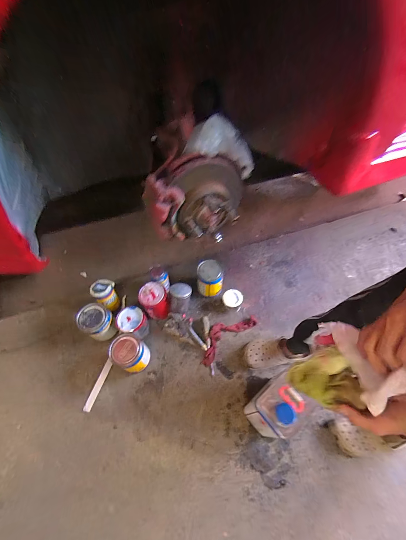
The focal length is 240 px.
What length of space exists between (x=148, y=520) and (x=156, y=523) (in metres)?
0.025

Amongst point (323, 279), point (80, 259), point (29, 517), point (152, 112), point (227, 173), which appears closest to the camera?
point (152, 112)

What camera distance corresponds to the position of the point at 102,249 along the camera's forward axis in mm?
1326

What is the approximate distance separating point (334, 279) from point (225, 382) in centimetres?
71.6

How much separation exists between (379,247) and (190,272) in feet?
3.352

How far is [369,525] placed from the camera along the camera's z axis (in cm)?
61.4

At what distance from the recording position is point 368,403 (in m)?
0.277

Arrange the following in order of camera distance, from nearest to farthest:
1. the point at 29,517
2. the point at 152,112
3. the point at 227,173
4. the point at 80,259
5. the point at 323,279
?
the point at 152,112
the point at 227,173
the point at 29,517
the point at 323,279
the point at 80,259

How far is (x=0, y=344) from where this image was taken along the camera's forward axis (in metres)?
0.933

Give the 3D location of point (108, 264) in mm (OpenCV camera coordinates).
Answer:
(-534, -25, 1370)

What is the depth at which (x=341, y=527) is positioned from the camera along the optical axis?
2.013 feet

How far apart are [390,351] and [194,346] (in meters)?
0.718

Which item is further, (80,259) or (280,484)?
(80,259)

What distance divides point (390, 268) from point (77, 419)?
1503 mm

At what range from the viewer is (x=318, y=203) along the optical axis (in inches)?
64.50

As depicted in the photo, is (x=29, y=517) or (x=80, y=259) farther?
(x=80, y=259)

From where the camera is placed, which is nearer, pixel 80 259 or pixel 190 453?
pixel 190 453

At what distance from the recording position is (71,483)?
684mm

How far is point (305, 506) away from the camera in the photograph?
64.2 cm

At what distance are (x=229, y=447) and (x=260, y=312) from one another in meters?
0.490

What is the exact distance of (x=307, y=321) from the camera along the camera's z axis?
77.1cm

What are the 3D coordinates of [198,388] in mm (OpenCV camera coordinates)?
(-14, 419, 814)

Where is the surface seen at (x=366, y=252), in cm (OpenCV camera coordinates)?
(86.1, -8.9, 121.2)
